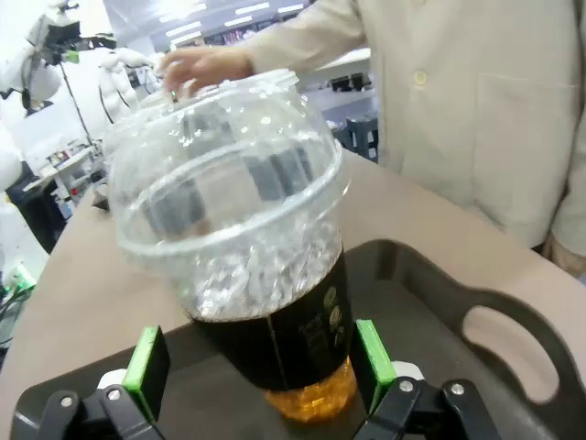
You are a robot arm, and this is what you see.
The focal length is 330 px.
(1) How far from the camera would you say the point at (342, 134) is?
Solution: The depth is 220.4cm.
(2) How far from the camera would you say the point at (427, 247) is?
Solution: The depth is 28.6cm.
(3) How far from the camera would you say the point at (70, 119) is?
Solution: The depth is 207.8cm.
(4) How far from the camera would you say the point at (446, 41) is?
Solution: The depth is 31.1cm.
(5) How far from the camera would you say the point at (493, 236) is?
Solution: The depth is 26.9cm.
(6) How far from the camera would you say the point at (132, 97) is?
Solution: The depth is 261.8cm.
